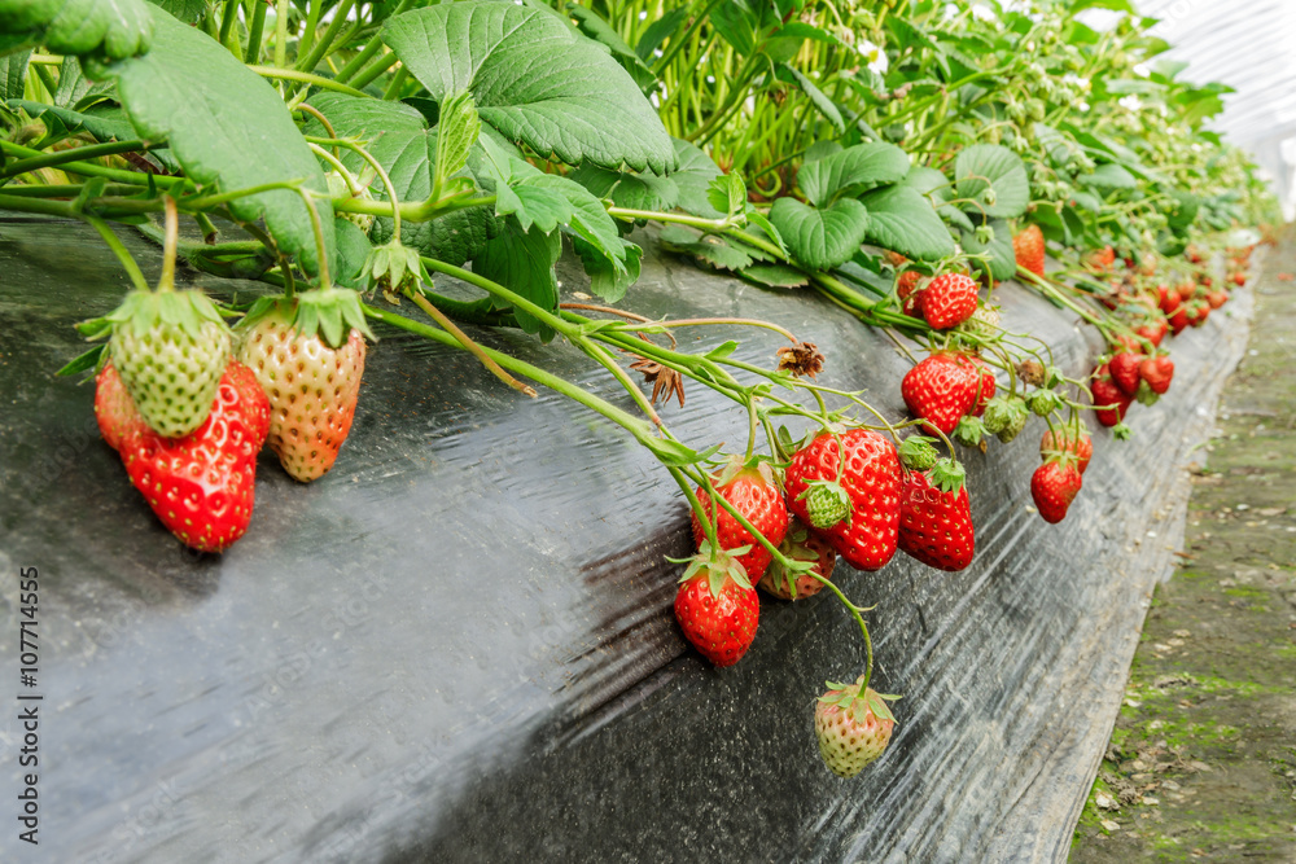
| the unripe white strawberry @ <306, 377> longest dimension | 4.6 cm. |
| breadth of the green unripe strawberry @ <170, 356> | 3.1 cm. |
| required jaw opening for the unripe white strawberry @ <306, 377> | 2.6 cm. |
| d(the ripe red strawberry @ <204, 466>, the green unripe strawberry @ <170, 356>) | 3.2 cm. |
